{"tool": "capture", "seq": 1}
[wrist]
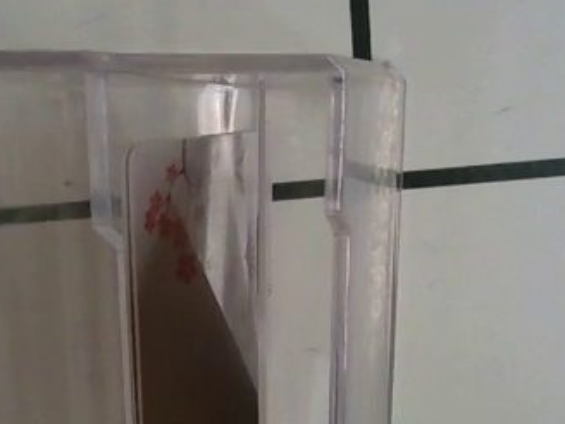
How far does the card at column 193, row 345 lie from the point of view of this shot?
~9.1 cm
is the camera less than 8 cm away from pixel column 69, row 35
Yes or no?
No
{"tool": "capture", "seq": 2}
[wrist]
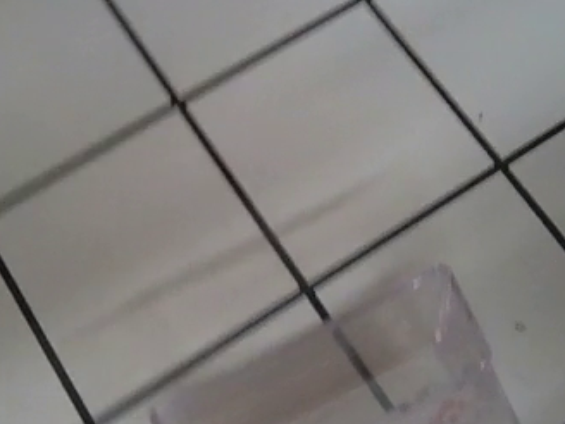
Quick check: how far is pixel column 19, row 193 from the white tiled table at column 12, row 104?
~4.3 cm
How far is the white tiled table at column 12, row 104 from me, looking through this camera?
~29.9 cm
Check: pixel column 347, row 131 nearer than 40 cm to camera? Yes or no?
Yes
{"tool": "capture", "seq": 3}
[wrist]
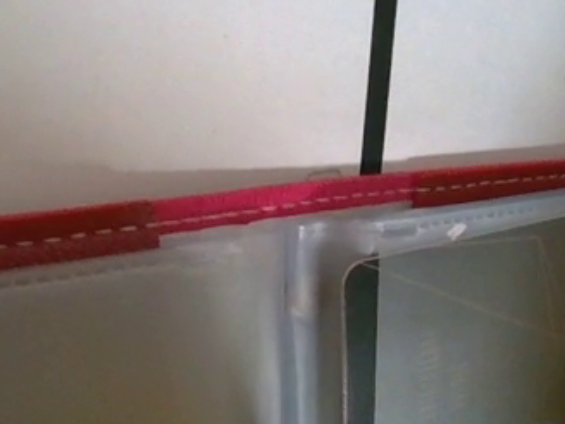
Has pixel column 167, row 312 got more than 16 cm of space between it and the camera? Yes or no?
No
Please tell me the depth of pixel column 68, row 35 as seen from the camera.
~7.9 cm
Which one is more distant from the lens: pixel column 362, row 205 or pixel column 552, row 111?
Pixel column 552, row 111
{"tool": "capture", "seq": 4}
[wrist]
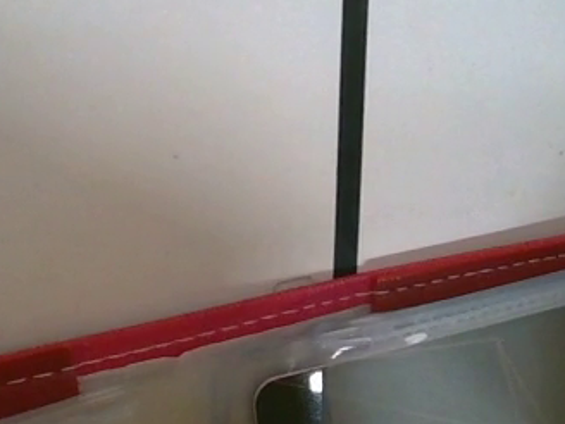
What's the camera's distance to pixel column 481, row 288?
~10.6 cm
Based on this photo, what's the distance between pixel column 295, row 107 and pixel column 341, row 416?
~4.3 cm
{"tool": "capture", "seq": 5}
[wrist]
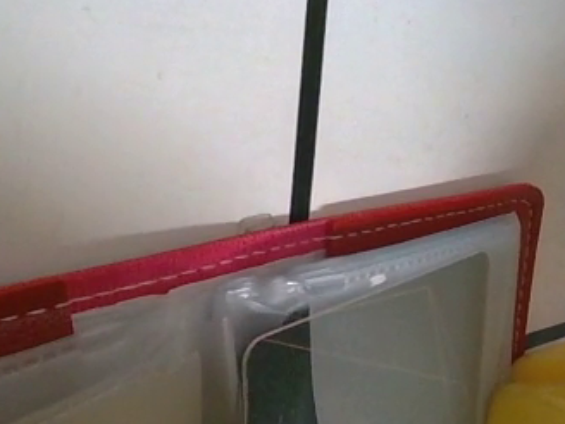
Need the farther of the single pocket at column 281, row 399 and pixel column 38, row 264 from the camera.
The single pocket at column 281, row 399
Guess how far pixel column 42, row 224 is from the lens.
~7.2 cm
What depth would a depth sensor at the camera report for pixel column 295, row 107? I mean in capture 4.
~8.9 cm
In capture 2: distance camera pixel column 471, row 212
~28.8 cm
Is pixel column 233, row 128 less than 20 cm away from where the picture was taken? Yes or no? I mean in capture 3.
Yes
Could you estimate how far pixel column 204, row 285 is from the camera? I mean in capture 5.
~8.7 cm
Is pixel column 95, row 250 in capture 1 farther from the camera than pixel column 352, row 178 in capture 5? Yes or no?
Yes
